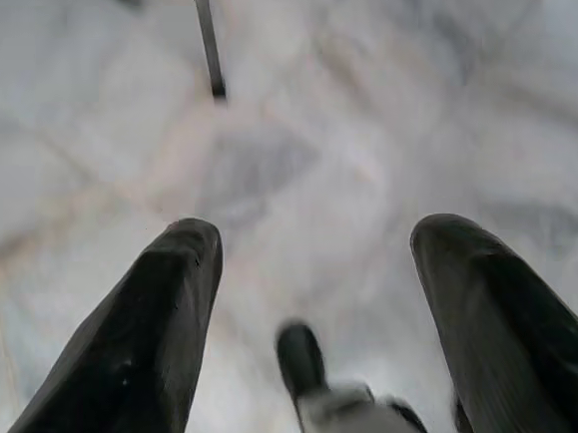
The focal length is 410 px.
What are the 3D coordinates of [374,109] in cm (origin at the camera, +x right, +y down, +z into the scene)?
(15.4, -19.2, 72.3)

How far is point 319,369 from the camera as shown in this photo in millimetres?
633

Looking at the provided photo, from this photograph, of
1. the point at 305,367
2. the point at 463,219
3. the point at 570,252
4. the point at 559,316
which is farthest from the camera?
the point at 570,252

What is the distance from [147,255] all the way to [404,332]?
0.66m

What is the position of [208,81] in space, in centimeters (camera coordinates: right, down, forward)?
(-14.2, -23.9, 71.4)

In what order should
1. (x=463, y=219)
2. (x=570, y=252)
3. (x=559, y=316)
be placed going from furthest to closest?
(x=570, y=252) > (x=463, y=219) > (x=559, y=316)

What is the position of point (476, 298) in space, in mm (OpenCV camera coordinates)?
(34, 15, 72)

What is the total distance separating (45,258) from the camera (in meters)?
0.67

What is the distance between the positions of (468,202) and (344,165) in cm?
23.0

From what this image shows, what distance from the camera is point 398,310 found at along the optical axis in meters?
0.68

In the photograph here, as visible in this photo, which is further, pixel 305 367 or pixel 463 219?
pixel 305 367

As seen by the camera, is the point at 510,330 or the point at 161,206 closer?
the point at 510,330

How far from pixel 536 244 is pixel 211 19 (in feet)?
2.19

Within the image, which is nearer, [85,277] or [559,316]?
[559,316]

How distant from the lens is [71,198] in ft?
2.24

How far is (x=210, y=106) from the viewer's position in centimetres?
70.8

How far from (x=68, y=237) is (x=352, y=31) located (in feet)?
2.03

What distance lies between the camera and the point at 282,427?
64.2 cm

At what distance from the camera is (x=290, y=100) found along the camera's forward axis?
716 millimetres

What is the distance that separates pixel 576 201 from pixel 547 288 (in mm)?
835

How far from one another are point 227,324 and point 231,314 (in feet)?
0.06

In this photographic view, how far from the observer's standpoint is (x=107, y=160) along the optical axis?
0.69 meters

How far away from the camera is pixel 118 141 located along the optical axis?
702 mm
